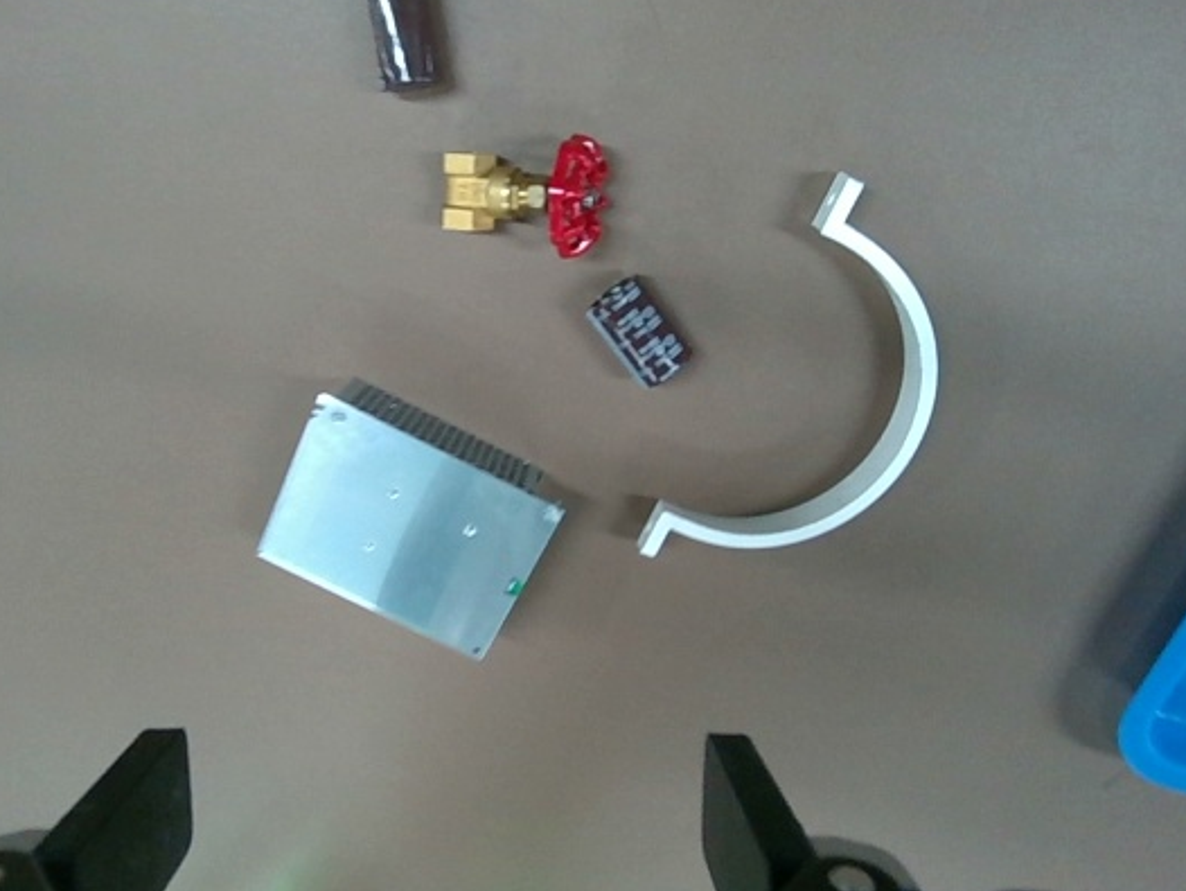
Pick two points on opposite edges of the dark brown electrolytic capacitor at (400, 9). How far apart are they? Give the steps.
Real size ~ 2.5 cm
Edge pixels: (371, 15), (428, 4)
Size in the image = sqrt((428 - 371)**2 + (15 - 4)**2) = 58 px
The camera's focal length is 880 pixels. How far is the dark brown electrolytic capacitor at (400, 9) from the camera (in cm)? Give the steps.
Distance = focal length * real size / size in the image = 880 * 2.5 / 58 = 37.9 cm
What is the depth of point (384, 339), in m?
0.444
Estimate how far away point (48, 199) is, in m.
0.438
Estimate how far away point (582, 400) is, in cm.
44.2
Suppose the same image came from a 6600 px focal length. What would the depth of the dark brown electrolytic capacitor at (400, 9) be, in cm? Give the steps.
Distance = focal length * real size / size in the image = 6600 * 2.5 / 58 = 284.5 cm
